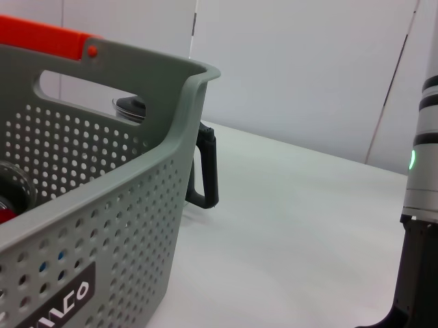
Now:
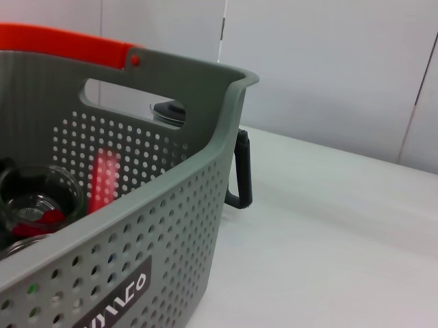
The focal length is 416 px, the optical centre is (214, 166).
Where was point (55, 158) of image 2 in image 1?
[7, 154]
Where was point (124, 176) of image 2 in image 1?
[82, 174]
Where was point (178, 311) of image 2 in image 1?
[131, 317]
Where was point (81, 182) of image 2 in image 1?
[35, 180]
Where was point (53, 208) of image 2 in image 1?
[4, 207]
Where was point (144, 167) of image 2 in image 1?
[102, 165]
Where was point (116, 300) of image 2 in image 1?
[51, 311]
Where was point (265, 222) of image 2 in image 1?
[232, 222]
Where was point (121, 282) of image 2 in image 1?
[57, 292]
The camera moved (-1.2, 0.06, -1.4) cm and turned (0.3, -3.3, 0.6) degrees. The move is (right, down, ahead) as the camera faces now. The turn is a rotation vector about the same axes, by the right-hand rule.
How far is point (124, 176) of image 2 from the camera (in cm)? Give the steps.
Match in image 1: (82, 174)
Lens distortion: small
Corrected for the turn = (82, 174) rotated by (-0.3, 3.3, -0.6) degrees = (108, 177)
Disparity in x = 108 - 124 = -16 px
Pixels from centre = 108 - 214 = -106 px
Depth = (focal length * move right - pixels from centre * move ahead) / disparity = (416 * (-1.2) - (-106) * (-1.4)) / (-16) = (-499.2 - 148.4) / (-16) = -647.6 / (-16) = 40.5 cm
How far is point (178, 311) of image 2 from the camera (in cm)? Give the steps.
Match in image 1: (131, 317)
Lens distortion: small
Corrected for the turn = (131, 317) rotated by (-0.3, 3.3, -0.6) degrees = (157, 319)
Disparity in x = 157 - 178 = -21 px
Pixels from centre = 157 - 214 = -57 px
Depth = (focal length * move right - pixels from centre * move ahead) / disparity = (416 * (-1.2) - (-57) * (-1.4)) / (-21) = (-499.2 - 79.8) / (-21) = -579 / (-21) = 27.6 cm
